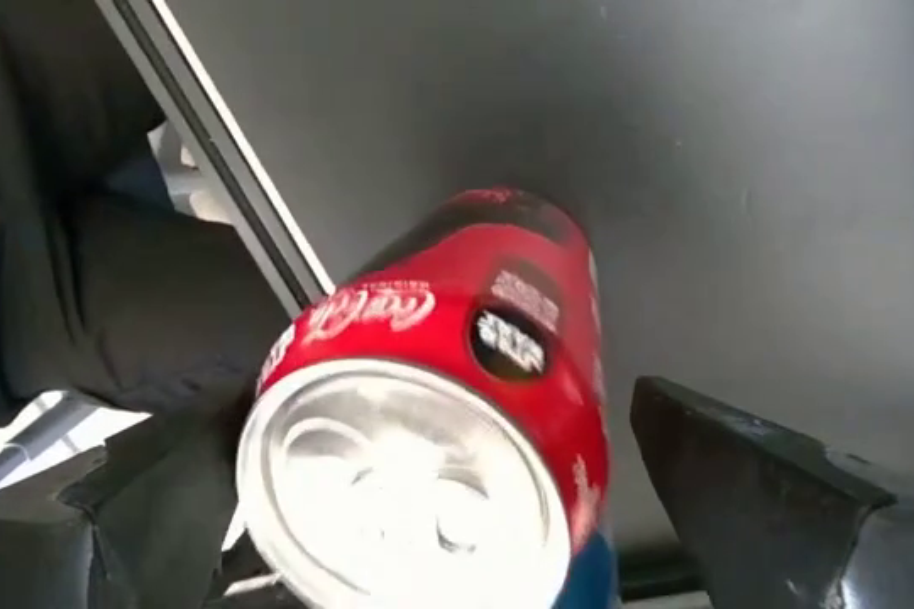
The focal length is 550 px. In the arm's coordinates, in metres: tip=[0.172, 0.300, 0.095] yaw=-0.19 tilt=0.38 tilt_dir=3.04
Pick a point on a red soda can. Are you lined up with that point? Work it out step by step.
Red soda can: pixel (434, 422)
Where the gripper would land: (444, 398)
Gap right in the picture ≈ 0.007 m
Gap up in the picture ≈ 0.013 m (measured parallel to the ground, though from here the point appears below the landing spot)
Picture right, in the arm's axes = (cos(yaw), sin(yaw)) = (cos(-0.19), sin(-0.19)) = (0.982, -0.189)
Picture up, in the arm's axes = (-sin(yaw), cos(yaw)) = (0.189, 0.982)
Move = gap right × picture right + gap up × picture up = 0.007 × (0.982, -0.189) + 0.013 × (0.189, 0.982) = (0.009, 0.011) m
Target = tip + move = (0.172, 0.300) + (0.009, 0.011) = (0.181, 0.311) m
Length of the move = √(0.009² + 0.011²) = 0.014 m
Lined up (within 0.02 m)? 0.014 < 0.02, so yes
